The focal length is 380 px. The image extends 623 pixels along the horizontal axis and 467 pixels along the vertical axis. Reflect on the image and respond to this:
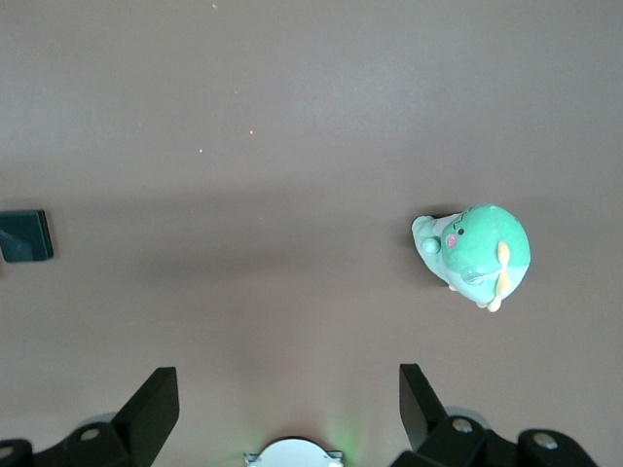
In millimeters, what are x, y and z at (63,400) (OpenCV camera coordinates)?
(-469, 310, 699)

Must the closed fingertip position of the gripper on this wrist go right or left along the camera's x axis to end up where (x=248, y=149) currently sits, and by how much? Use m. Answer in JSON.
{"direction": "left", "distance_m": 0.089}

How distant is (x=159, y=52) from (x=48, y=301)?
18.05 inches

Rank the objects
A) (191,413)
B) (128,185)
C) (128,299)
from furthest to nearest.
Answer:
(191,413) > (128,299) > (128,185)

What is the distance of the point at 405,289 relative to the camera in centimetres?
63.5

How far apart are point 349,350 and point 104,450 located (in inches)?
23.66

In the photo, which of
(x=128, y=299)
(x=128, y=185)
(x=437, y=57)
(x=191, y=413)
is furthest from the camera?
(x=191, y=413)

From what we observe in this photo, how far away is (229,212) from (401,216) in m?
0.28

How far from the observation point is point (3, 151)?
1.892 ft

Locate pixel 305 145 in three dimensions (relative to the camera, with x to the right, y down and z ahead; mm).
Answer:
(-13, -136, 572)

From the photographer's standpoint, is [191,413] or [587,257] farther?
[191,413]

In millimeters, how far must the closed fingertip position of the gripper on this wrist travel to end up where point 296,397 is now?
582

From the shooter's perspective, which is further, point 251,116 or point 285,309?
point 285,309

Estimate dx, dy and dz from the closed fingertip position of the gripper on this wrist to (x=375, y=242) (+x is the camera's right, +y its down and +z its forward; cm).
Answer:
(11.0, -4.7, 44.9)

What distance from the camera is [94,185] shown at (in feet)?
1.94

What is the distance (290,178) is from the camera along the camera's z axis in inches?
23.08

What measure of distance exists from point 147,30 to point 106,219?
0.961ft

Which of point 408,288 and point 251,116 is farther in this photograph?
point 408,288

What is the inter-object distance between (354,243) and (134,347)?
0.43 meters

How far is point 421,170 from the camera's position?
0.58m

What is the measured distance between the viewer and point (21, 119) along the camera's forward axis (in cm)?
56.4

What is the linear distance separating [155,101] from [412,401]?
0.57 meters

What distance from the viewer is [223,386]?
0.69 meters

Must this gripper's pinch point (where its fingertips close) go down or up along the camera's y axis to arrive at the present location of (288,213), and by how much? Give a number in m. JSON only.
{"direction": "up", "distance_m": 0.094}

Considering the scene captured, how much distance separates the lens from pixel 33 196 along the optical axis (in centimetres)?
59.5

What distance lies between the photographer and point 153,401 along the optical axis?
0.13 metres

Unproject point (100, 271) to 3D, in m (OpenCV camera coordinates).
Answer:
(-0.359, 0.062, 0.629)
